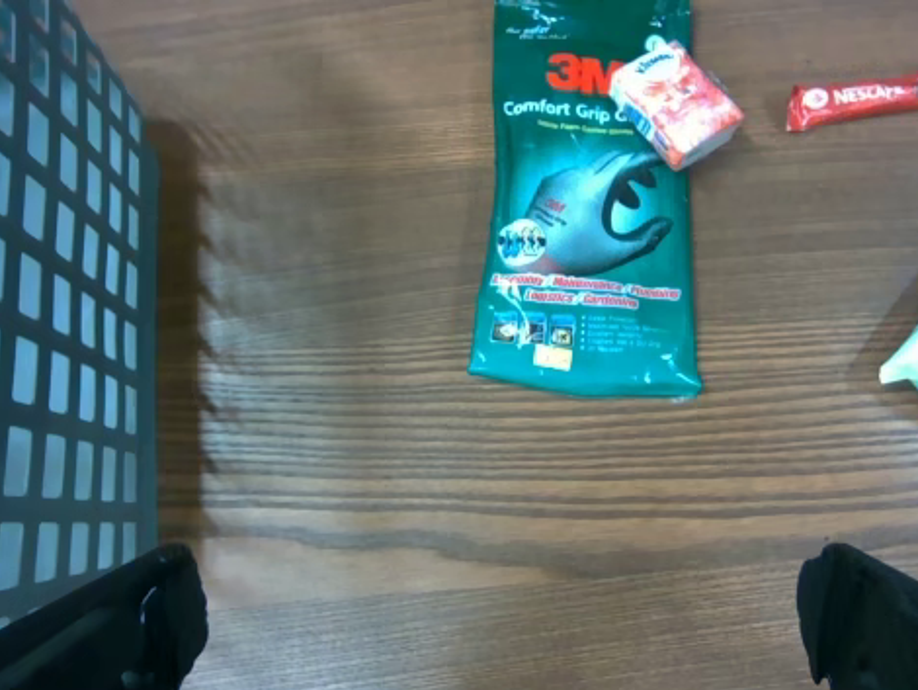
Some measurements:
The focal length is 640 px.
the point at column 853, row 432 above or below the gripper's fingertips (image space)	above
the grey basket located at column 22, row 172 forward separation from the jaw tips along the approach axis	20 centimeters
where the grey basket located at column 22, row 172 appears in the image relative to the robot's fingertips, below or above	above
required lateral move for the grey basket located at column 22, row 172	left
